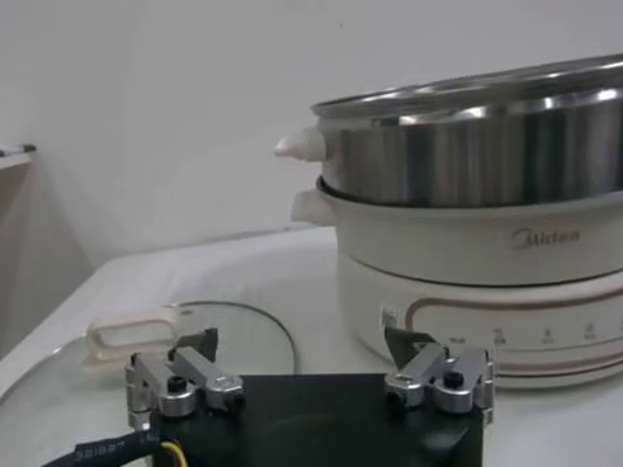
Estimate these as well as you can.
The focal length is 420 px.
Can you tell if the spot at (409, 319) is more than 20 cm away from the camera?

yep

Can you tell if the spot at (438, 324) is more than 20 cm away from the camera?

yep

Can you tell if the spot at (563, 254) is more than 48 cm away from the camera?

nope

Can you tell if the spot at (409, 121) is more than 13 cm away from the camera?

yep

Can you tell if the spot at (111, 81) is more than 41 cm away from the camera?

yep

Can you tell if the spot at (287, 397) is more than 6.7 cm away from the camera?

yep

